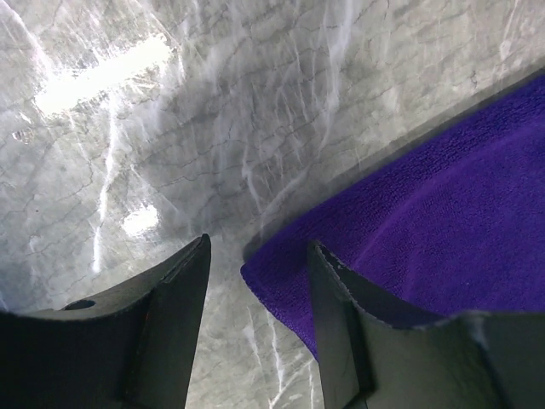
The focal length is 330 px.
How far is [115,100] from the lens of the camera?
0.413 feet

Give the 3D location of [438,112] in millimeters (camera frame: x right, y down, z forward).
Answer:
(76, -43, 151)

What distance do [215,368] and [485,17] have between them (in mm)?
223

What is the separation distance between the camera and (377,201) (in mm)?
159

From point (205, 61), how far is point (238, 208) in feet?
0.208

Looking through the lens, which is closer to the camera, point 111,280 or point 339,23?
point 339,23

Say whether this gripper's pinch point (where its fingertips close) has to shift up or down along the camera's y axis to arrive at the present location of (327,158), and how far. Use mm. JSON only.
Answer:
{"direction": "up", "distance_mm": 39}

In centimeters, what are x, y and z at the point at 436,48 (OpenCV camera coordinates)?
(6.9, -6.6, 13.8)

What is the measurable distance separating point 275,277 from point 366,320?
0.102m

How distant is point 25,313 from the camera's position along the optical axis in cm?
16.1

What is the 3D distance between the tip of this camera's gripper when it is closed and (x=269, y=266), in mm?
17

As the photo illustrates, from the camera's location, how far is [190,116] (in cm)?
13.3

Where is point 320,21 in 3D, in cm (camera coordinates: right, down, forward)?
(1.9, -7.0, 12.6)

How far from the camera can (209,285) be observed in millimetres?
172

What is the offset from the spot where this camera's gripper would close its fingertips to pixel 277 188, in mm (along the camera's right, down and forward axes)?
(9, -26, 4)

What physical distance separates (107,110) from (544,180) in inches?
8.24

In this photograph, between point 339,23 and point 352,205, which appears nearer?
point 339,23

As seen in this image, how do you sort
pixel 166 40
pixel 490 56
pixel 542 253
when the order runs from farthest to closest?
pixel 542 253, pixel 490 56, pixel 166 40

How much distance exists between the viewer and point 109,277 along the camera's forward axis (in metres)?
0.159

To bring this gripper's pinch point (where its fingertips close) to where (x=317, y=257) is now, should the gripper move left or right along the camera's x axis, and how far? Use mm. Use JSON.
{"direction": "right", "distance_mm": 23}

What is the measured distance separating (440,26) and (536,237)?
5.24 inches

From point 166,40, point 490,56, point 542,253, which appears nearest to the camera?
point 166,40

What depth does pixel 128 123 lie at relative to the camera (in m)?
0.130

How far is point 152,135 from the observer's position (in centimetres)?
13.4

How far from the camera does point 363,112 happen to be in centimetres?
14.4

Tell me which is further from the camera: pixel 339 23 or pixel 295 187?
pixel 295 187

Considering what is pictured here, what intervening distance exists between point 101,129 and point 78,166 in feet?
0.062
